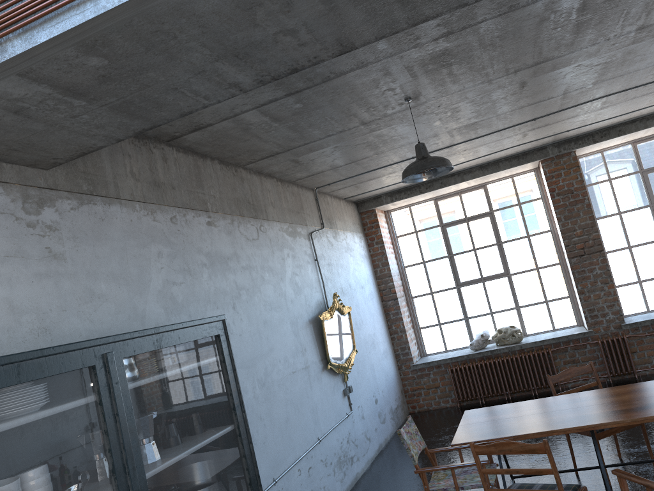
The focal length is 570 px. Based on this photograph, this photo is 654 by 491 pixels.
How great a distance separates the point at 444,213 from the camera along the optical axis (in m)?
10.7

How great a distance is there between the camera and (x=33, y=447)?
235cm

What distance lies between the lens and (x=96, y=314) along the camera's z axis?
3659 mm

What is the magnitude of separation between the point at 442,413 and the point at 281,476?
486 centimetres

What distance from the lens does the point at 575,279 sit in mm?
9193

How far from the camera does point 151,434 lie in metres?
3.02

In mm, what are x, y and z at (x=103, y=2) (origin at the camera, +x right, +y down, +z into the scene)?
(-823, -894, 2088)

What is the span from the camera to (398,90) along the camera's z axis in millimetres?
5049

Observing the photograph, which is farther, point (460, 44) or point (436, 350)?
point (436, 350)

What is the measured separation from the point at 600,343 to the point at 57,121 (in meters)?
8.48

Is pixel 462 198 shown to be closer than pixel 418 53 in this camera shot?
No

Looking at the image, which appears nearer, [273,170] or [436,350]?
[273,170]

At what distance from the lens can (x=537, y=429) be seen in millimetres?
4358

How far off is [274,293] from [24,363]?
3867 millimetres

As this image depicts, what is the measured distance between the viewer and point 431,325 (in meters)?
10.7

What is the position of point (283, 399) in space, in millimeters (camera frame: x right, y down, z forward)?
(-439, 1569, 5762)

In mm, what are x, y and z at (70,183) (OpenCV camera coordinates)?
(-1695, -407, 3743)

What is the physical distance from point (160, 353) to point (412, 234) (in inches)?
319

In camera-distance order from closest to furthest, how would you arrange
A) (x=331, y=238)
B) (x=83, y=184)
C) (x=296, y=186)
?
(x=83, y=184) < (x=296, y=186) < (x=331, y=238)

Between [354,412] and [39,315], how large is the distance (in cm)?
506

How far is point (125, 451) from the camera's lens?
277 centimetres

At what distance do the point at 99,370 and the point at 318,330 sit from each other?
4.47 m

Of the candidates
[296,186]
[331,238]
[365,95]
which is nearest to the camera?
[365,95]
